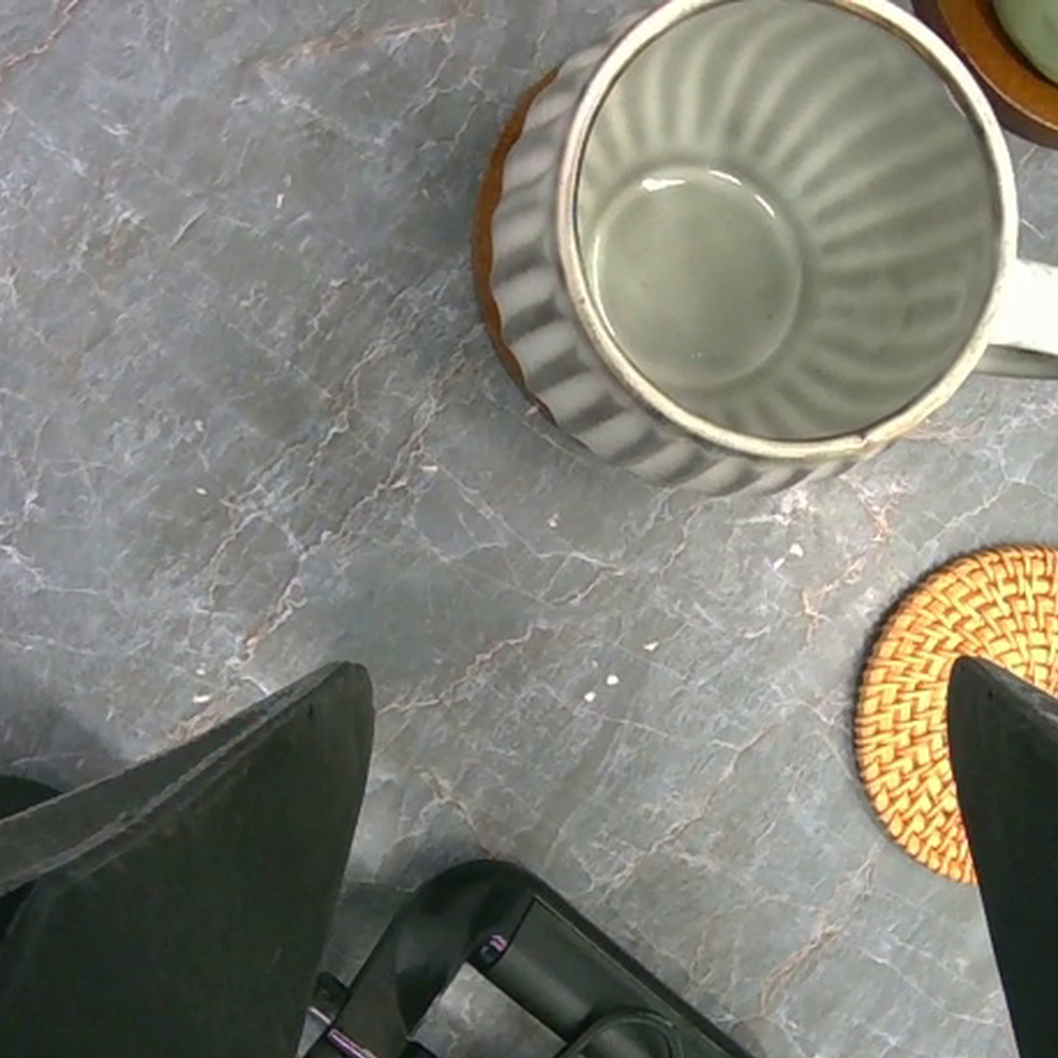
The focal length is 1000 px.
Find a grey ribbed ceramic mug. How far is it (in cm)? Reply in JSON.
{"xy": [763, 282], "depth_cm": 25.2}
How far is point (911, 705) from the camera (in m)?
0.279
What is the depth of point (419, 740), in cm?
25.8
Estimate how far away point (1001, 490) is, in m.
0.285
